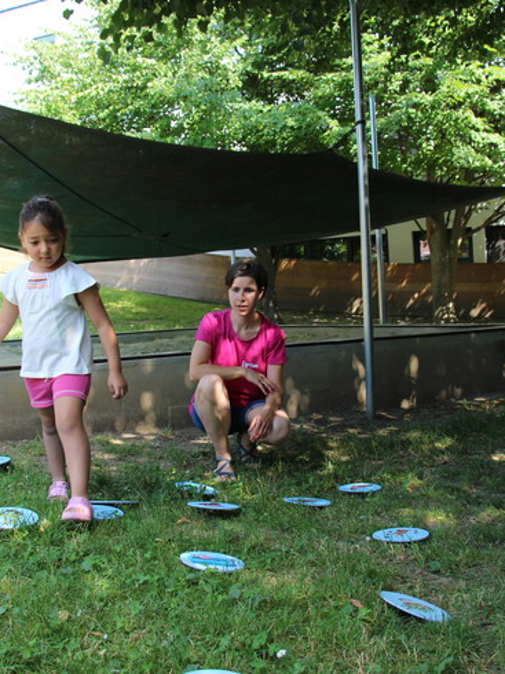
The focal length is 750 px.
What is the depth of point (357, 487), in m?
3.19
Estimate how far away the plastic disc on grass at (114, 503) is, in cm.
282.0
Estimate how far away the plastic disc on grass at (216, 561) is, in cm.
215.7
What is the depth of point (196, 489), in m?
3.08
